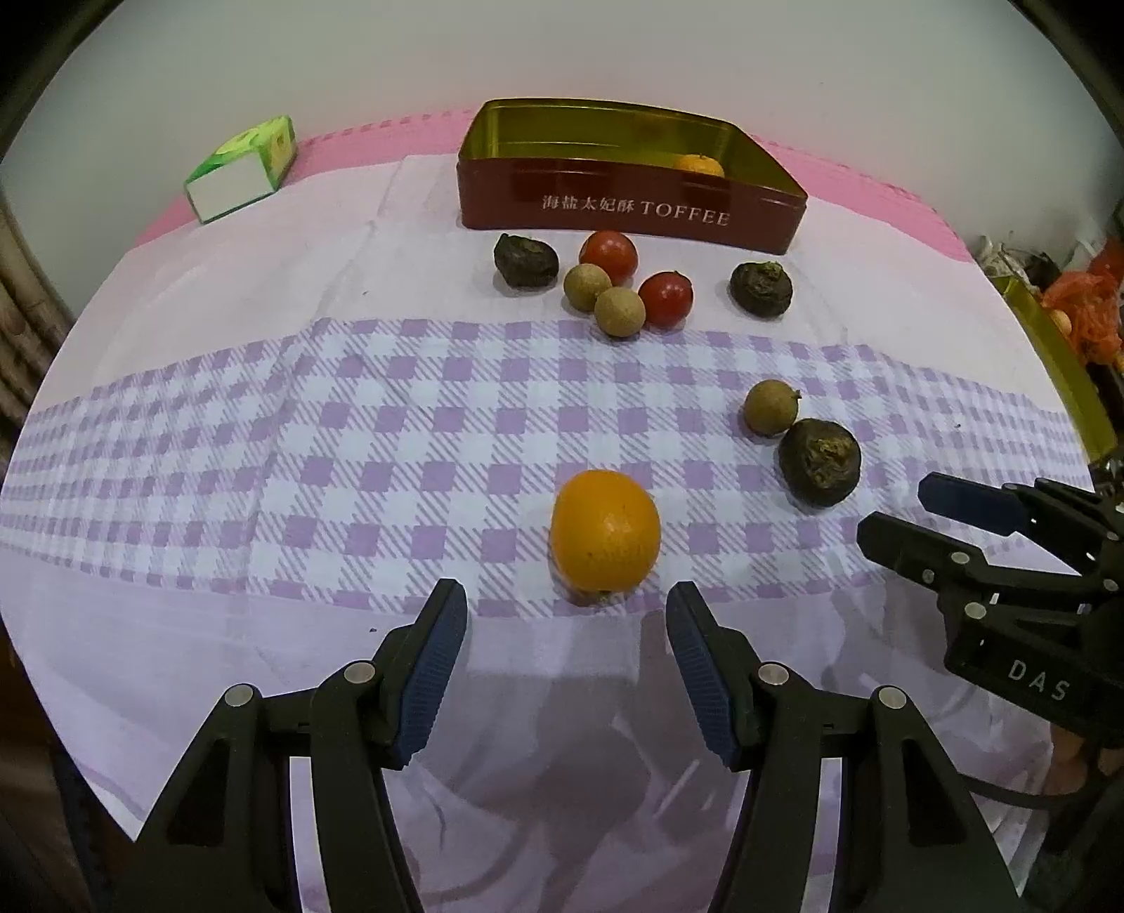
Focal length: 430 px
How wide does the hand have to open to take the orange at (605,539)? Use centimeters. 3.5 cm
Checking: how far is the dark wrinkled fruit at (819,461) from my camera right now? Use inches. 5.9 in
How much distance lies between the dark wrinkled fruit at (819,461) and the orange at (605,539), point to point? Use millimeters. 96 mm
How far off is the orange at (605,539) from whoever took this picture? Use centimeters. 12.2 cm
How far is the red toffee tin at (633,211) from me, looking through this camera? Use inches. 9.0 in
